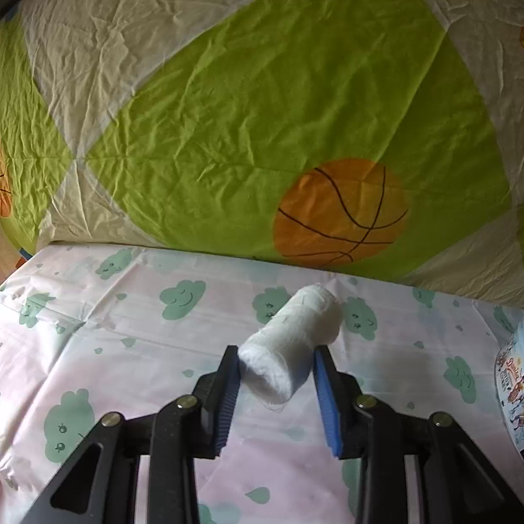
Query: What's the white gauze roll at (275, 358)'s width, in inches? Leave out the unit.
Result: 1.2
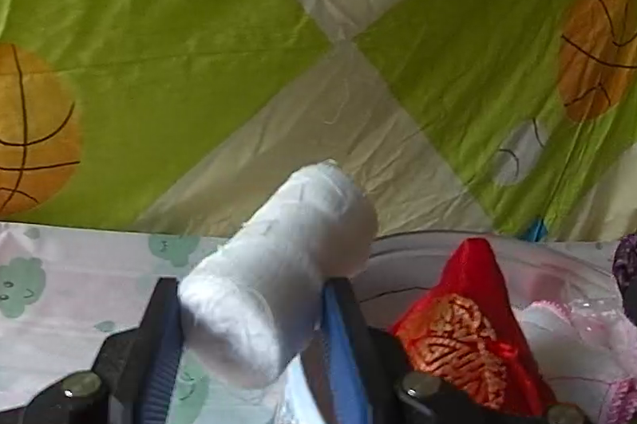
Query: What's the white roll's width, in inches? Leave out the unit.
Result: 1.1
